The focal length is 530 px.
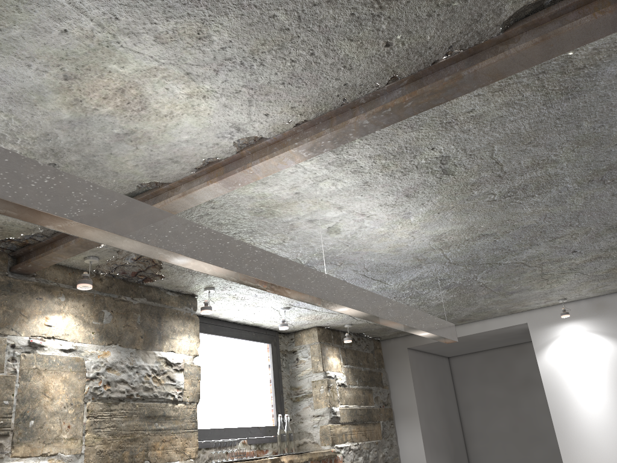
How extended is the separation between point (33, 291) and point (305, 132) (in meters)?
1.73

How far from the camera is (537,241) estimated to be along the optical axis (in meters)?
3.32

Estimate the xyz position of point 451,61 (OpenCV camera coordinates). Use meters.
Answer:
(0.43, -0.51, 1.61)

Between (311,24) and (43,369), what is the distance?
216 centimetres

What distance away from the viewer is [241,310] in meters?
4.18

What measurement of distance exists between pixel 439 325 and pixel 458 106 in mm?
1627

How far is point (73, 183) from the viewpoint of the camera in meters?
1.22

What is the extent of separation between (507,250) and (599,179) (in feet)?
3.15

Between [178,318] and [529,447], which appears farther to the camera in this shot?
[529,447]

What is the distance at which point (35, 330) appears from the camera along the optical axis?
2649 mm

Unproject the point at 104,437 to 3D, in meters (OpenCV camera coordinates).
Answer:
(-1.07, 1.08, 2.80)

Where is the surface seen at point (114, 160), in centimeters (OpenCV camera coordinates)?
(-71, -26, 195)

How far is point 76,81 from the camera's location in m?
1.54

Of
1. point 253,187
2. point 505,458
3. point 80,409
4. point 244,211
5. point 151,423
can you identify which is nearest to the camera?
point 253,187

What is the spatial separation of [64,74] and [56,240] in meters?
1.25

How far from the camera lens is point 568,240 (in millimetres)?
3359

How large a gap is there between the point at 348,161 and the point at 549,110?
29.8 inches

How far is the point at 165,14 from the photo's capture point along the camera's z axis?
1340 mm

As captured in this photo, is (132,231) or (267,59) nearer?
(132,231)

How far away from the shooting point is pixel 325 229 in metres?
2.78

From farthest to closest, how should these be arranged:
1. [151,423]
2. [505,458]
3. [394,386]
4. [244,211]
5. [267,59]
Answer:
[505,458] > [394,386] > [151,423] > [244,211] > [267,59]

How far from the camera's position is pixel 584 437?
478 cm

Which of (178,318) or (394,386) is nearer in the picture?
(178,318)
